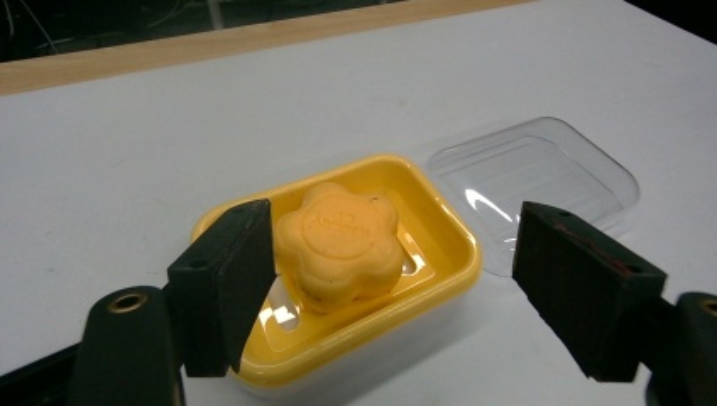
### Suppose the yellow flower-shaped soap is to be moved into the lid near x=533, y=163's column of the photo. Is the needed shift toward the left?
no

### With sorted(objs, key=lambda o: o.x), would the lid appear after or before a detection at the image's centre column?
after

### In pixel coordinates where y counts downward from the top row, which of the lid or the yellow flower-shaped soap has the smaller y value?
the lid

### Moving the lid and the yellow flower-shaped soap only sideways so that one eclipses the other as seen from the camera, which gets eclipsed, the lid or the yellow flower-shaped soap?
the lid

